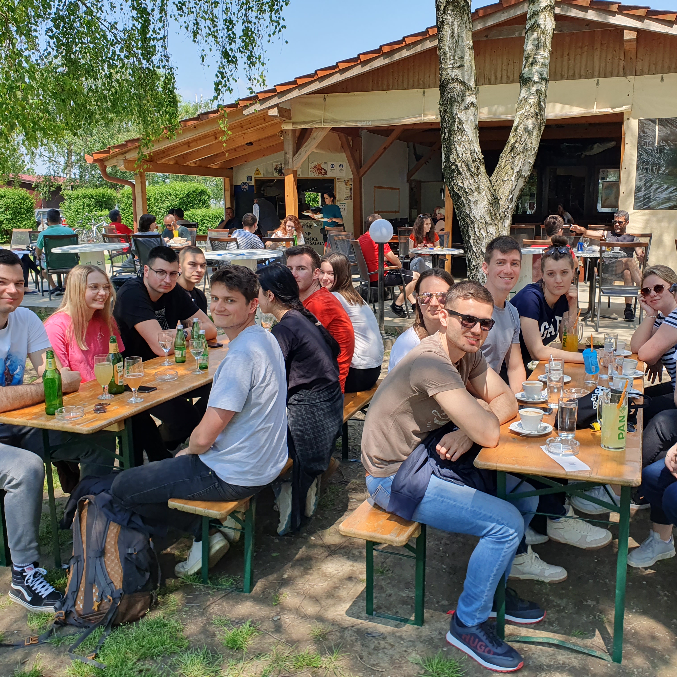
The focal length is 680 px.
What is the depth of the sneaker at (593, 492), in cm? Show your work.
Opposite edges: (571, 504), (619, 496)
Real size across the line of sight ≈ 22.1 cm
Apparent size = √((619 - 571)² + (504 - 496)²) = 49 px
Depth = focal length · real size / apparent size = 680 · 22.1 / 49 = 306.7 cm
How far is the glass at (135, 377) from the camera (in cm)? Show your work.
Opposite edges: (134, 356), (134, 403)
Real size across the line of sight ≈ 21.0 cm
Apparent size = 403 - 356 = 47 px
Depth = focal length · real size / apparent size = 680 · 21.0 / 47 = 303.8 cm
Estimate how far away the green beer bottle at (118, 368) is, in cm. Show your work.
Opposite edges: (115, 336), (116, 394)
Real size across the line of sight ≈ 26.4 cm
Apparent size = √((116 - 115)² + (394 - 336)²) = 58 px
Depth = focal length · real size / apparent size = 680 · 26.4 / 58 = 309.5 cm
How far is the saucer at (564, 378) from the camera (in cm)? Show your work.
Opposite edges: (537, 376), (571, 380)
Real size across the line of sight ≈ 16.1 cm
Apparent size = √((571 - 537)² + (380 - 376)²) = 34 px
Depth = focal length · real size / apparent size = 680 · 16.1 / 34 = 322.0 cm
